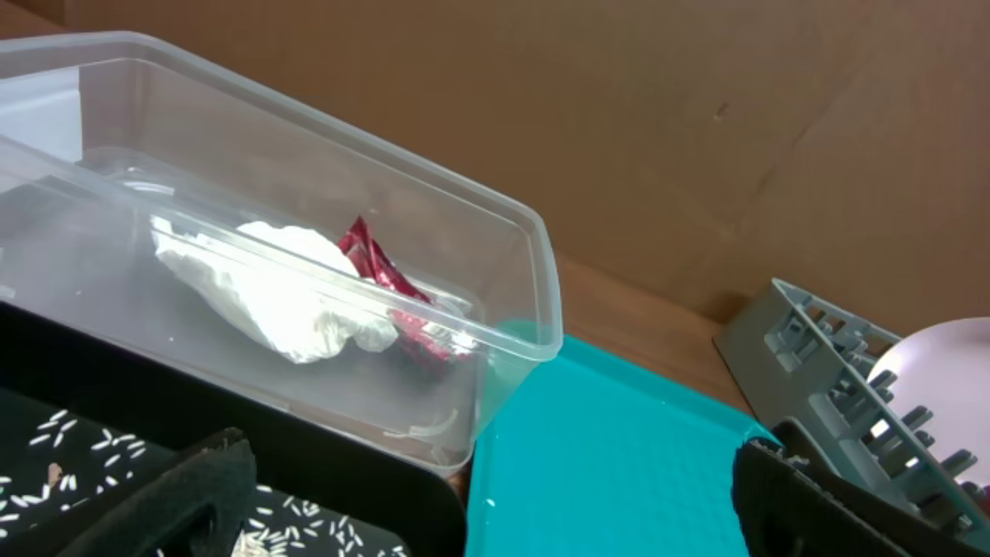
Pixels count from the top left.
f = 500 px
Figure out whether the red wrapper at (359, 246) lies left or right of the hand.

left

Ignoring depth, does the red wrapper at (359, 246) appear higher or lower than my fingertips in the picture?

higher

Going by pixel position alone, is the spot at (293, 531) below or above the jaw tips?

below

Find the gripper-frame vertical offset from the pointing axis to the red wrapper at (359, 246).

down: 6.6 centimetres

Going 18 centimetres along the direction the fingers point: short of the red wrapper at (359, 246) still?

yes

